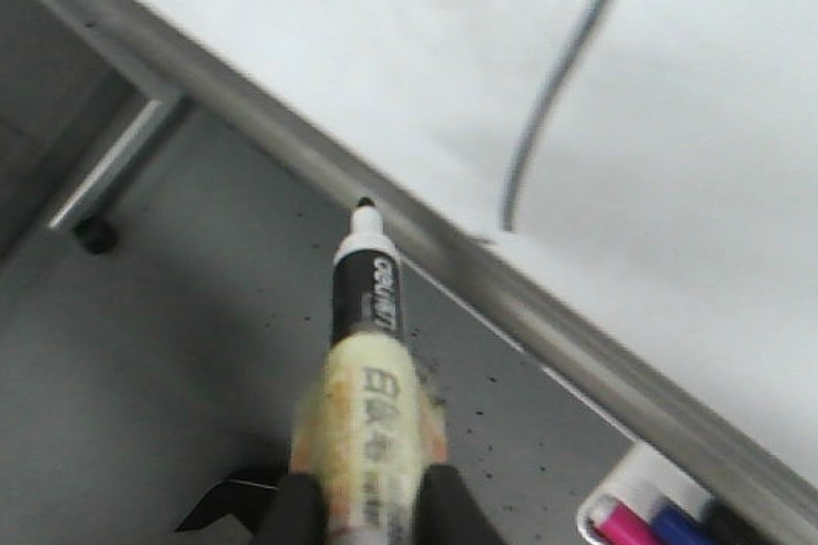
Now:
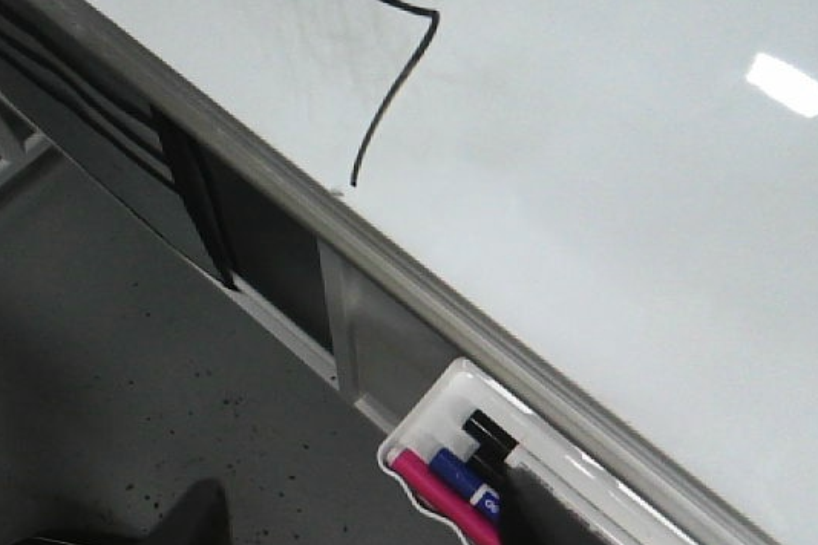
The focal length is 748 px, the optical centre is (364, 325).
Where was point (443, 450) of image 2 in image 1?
[669, 507]
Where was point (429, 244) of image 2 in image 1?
[646, 330]
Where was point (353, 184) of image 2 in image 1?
[507, 229]
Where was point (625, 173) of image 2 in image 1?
out of view
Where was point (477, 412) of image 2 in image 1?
hidden
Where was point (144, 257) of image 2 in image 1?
[305, 184]
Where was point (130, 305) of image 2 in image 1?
[296, 237]
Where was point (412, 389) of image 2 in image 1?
hidden
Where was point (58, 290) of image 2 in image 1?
[226, 227]
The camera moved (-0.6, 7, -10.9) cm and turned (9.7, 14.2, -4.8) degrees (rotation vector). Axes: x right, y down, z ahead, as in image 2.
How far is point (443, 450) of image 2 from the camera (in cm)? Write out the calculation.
Same point in image 1: (669, 507)
Lens distortion: small
Without the rotation = (669, 507) rotated by (-9.7, -14.2, 4.8) degrees = (459, 649)
Shift in y = 649 - 450 = 199 px
Pixels from centre = 649 - 325 = 324 px
Depth = (focal length * move down - pixels from centre * move ahead) / shift = (748 * 7 - 324 * (-10.9)) / 199 = (5236 - (-3531.6)) / 199 = 8767.6 / 199 = 44.1 cm
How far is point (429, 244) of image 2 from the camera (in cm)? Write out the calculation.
Same point in image 1: (646, 330)
Lens distortion: small
Without the rotation = (646, 330) rotated by (-9.7, -14.2, 4.8) degrees = (445, 470)
Shift in y = 470 - 244 = 226 px
Pixels from centre = 470 - 325 = 145 px
Depth = (focal length * move down - pixels from centre * move ahead) / shift = (748 * 7 - 145 * (-10.9)) / 226 = (5236 - (-1580.5)) / 226 = 6816.5 / 226 = 30.2 cm
